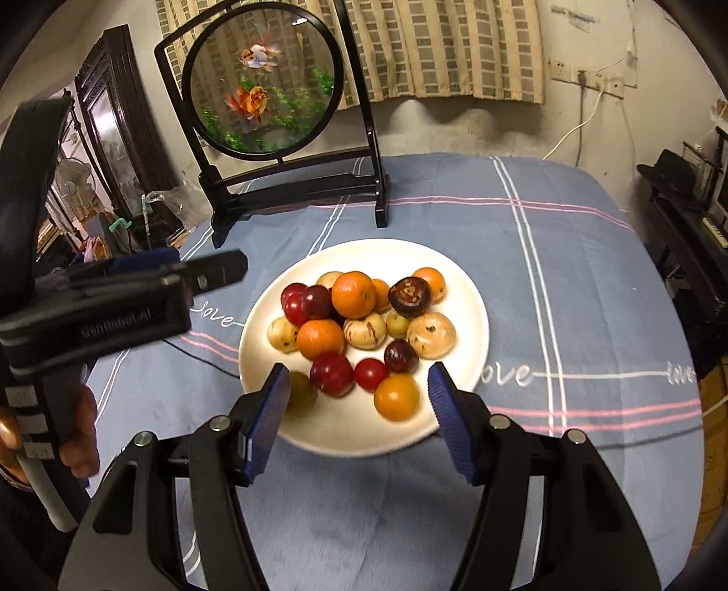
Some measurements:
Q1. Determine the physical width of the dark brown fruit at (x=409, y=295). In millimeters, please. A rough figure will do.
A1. Around 39 mm

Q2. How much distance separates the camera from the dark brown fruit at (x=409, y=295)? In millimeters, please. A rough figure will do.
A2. Around 255 mm

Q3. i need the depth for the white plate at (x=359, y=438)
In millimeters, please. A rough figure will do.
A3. Around 213 mm

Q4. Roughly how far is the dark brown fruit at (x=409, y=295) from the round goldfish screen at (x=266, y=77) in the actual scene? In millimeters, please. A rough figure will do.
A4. Around 402 mm

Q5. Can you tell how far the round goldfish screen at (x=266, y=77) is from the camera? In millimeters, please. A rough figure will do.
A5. Around 322 mm

